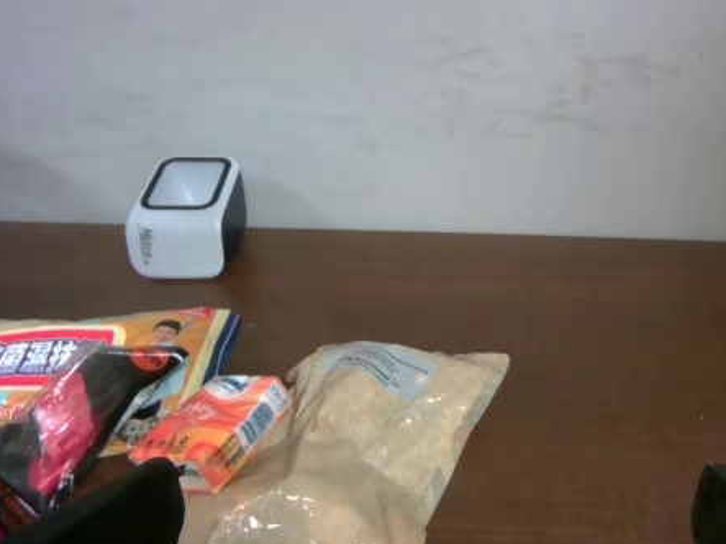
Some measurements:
Which way, and how far, should the hand shift sideways to be centered on the small orange box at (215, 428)?
(A) left by 12 centimetres (B) right by 12 centimetres
Answer: (A)
How much reach is still needed along the approach axis to get level with the small orange box?
(A) 15 centimetres (B) 22 centimetres
Answer: (A)
